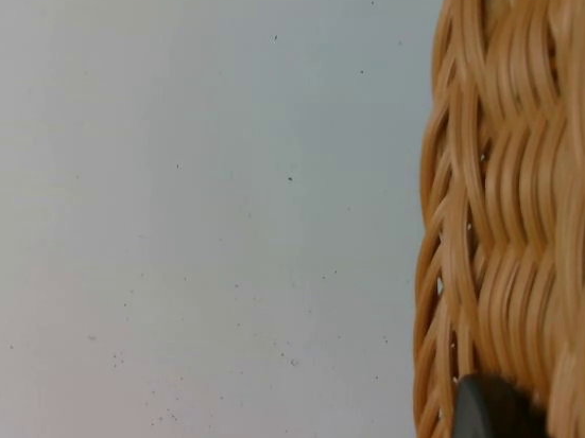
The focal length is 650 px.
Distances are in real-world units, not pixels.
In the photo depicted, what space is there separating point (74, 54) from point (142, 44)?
29 mm

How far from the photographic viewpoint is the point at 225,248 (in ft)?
0.928

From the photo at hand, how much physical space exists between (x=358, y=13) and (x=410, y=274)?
129mm

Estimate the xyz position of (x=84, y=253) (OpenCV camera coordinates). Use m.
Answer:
(-0.084, 0.014, 0.262)

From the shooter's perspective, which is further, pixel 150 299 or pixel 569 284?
pixel 150 299

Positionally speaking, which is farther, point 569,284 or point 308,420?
point 308,420

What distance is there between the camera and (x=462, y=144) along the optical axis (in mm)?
104

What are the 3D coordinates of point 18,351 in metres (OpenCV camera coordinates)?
(-0.104, 0.051, 0.248)

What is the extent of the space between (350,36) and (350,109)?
3.6 centimetres

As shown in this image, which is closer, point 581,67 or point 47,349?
point 581,67

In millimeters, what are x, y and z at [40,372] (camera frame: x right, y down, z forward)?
(-97, 59, 250)

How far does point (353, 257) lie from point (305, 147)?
0.055m

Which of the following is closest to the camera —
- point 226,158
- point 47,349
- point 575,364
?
point 575,364

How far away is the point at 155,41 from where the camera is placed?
0.932ft

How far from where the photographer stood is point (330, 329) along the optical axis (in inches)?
11.61

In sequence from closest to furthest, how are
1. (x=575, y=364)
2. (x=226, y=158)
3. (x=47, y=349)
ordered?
1. (x=575, y=364)
2. (x=47, y=349)
3. (x=226, y=158)

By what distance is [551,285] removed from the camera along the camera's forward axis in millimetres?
90

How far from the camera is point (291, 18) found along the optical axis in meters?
0.307

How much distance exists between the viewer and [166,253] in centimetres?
27.4

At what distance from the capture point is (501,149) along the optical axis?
3.82 inches

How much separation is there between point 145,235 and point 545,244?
0.204 m

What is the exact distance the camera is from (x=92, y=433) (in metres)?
0.254
